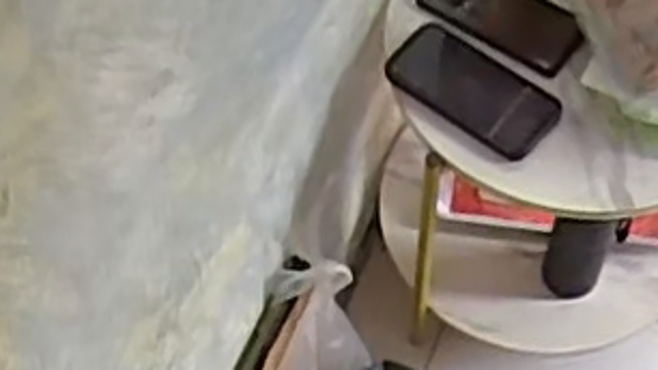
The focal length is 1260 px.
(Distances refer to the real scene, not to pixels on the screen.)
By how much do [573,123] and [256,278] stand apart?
1.128ft

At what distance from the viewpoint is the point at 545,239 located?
1516mm

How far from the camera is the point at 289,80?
1118mm

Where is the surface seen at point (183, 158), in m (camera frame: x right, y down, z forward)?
(-0.106, -0.020, 0.928)

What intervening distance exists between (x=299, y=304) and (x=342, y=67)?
0.239m

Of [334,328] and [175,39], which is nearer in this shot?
[175,39]

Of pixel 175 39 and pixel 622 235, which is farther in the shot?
pixel 622 235

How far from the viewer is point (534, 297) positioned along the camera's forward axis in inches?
59.29

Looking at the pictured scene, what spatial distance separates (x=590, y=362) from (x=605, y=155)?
385 mm

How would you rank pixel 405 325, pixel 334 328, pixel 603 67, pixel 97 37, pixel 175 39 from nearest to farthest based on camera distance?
1. pixel 97 37
2. pixel 175 39
3. pixel 603 67
4. pixel 334 328
5. pixel 405 325

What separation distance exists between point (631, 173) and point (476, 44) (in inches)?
8.15

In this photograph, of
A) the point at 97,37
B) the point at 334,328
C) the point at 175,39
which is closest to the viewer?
the point at 97,37

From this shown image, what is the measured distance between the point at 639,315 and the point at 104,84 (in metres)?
0.927

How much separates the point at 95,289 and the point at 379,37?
1.835ft

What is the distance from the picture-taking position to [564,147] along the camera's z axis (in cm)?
120.2

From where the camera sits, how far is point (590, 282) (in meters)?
1.495

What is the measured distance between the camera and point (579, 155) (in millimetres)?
1199

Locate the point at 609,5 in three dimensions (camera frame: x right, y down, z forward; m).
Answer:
(0.266, -0.170, 1.199)

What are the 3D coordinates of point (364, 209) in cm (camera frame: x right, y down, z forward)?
(4.4, 3.1, 156.4)

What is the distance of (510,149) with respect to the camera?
1.212 metres

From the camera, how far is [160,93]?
0.828 metres

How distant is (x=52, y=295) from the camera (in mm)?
771
